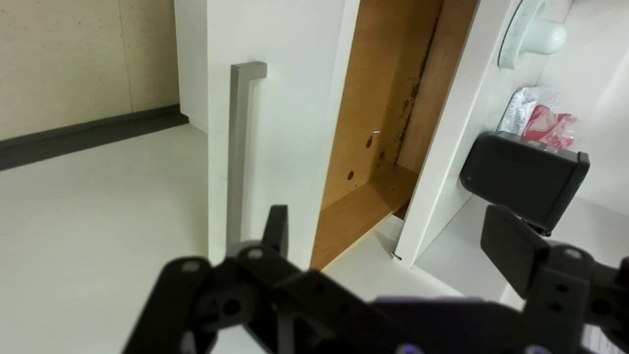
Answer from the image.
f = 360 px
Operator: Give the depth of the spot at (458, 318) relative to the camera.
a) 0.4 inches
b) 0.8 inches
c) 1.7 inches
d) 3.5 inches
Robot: d
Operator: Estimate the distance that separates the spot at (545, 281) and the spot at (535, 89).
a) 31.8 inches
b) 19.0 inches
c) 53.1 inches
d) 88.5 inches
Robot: a
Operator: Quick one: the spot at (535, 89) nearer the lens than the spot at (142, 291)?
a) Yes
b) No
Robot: b
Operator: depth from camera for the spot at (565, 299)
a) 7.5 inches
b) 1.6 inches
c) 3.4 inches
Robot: c
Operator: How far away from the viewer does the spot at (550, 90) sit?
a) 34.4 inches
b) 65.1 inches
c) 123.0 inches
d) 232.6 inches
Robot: a
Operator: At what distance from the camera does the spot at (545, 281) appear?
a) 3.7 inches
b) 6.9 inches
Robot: a
